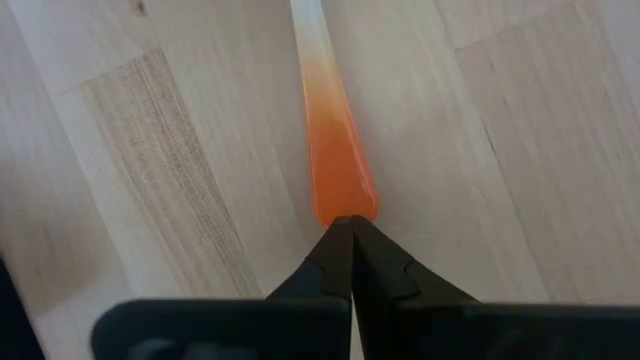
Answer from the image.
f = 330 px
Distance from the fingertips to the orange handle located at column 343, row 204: 16 mm.
